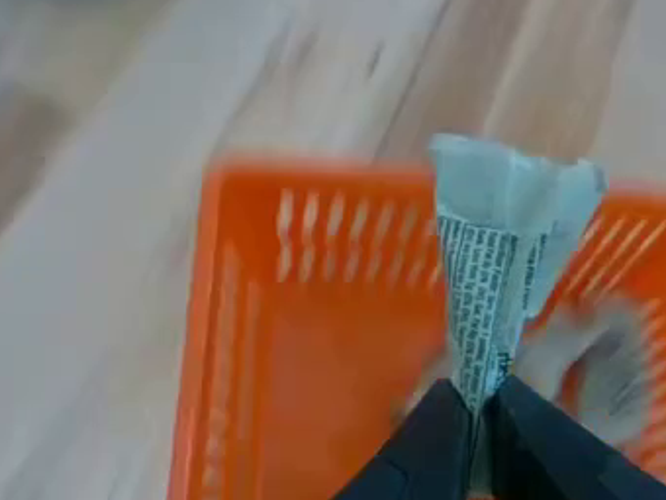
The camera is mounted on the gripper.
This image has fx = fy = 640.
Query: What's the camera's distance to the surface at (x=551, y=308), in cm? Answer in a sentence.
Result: The surface at (x=551, y=308) appears at a camera distance of 21.1 centimeters.
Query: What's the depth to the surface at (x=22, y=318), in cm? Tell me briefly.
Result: The camera depth at the surface at (x=22, y=318) is 20.6 centimeters.
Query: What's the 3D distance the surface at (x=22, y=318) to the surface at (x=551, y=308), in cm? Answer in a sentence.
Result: The vector from the surface at (x=22, y=318) to the surface at (x=551, y=308) has a length of 16.9 centimeters.
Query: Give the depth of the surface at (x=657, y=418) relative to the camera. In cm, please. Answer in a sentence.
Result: The image puts the surface at (x=657, y=418) at a depth of 18.8 centimeters.
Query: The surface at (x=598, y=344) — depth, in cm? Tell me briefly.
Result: The depth of the surface at (x=598, y=344) is 20.0 centimeters.
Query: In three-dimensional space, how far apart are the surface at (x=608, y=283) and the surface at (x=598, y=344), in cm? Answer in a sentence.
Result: The surface at (x=608, y=283) and the surface at (x=598, y=344) are 2.1 centimeters apart.
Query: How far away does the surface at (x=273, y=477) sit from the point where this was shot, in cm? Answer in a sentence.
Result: The surface at (x=273, y=477) lies at roughly 18.5 centimeters from the camera.
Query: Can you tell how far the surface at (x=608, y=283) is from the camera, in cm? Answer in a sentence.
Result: From the lens, the surface at (x=608, y=283) is about 20.5 centimeters away.
